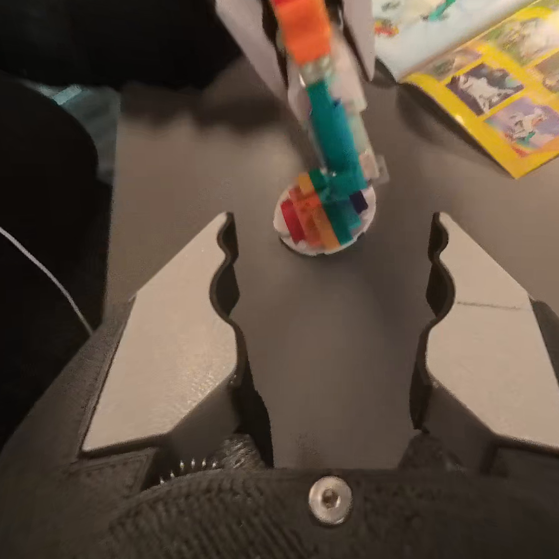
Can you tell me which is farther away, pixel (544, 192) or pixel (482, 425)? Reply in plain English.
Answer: Probably pixel (544, 192).
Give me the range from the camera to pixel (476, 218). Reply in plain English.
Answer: Roughly 17.8 centimeters.
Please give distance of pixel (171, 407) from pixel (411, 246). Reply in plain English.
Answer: I'd say 15.1 centimeters.
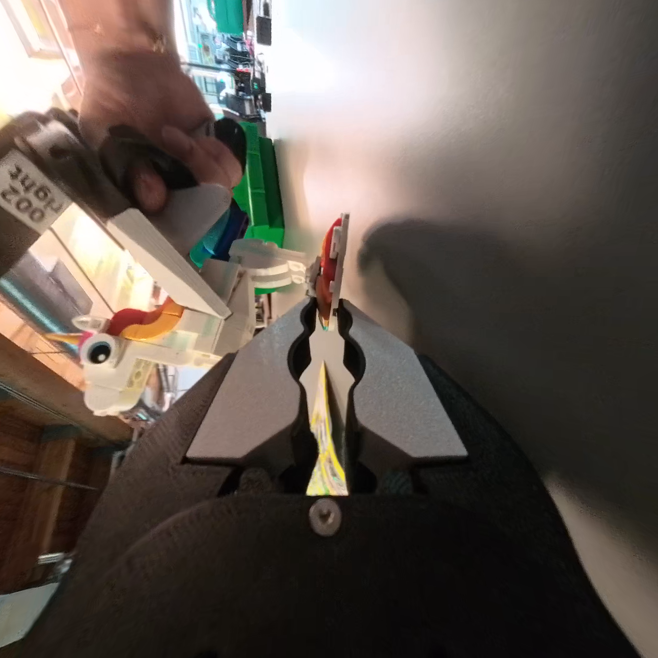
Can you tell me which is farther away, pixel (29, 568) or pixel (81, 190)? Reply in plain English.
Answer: Probably pixel (29, 568).
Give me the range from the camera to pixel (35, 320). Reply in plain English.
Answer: Roughly 252.2 centimeters.
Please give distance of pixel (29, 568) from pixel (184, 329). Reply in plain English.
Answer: I'd say 456.6 centimeters.
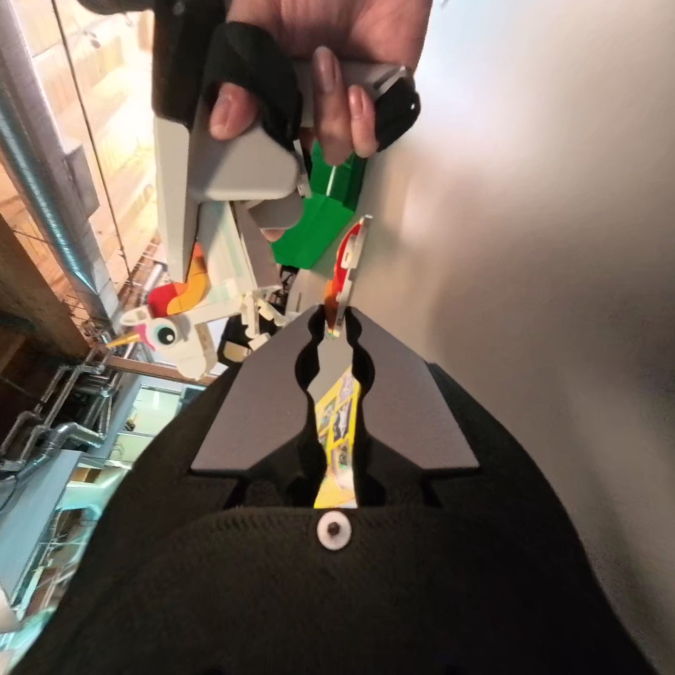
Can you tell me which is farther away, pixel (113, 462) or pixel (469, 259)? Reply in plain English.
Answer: Probably pixel (113, 462).
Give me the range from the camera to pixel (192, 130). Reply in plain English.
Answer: Roughly 11.5 centimeters.
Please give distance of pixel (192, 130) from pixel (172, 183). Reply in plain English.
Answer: I'd say 2.2 centimeters.
